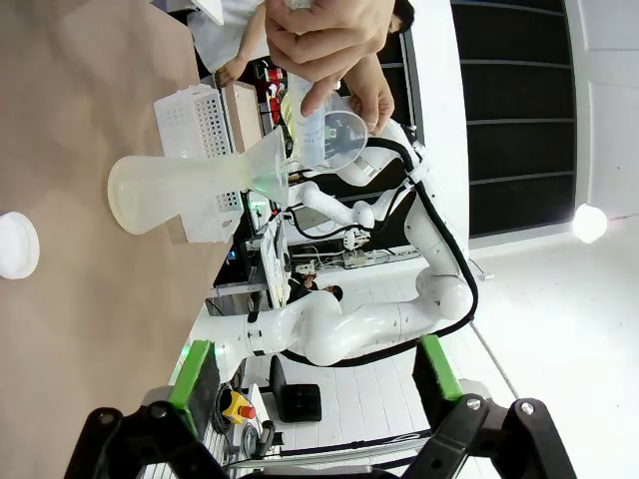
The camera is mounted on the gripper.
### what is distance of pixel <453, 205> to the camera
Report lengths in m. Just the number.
4.80

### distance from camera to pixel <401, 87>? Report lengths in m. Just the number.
4.40

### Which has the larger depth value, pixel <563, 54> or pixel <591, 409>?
pixel <563, 54>

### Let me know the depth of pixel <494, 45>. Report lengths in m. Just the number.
3.87

